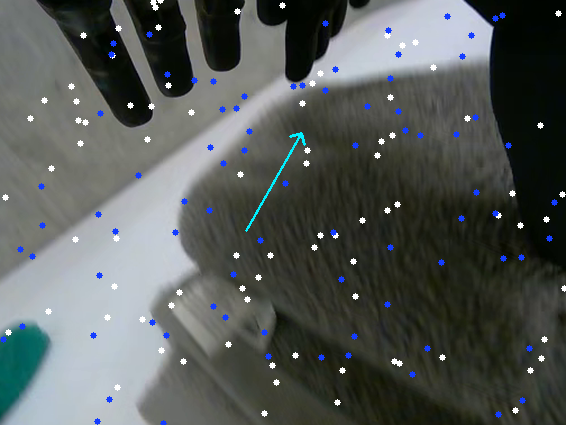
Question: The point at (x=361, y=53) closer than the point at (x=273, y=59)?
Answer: yep

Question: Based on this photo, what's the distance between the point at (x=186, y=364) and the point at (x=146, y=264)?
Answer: 5.6 in

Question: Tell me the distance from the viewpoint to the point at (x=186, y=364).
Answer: 8.4 in

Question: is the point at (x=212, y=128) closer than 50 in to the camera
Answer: yep

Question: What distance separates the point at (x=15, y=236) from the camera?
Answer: 22.0 in

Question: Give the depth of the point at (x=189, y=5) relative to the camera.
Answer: 25.7 in

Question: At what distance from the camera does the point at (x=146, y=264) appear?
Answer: 13.4 in

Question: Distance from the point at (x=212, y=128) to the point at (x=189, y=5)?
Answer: 7.0 in

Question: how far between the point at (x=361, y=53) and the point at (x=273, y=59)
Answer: 8.2 in

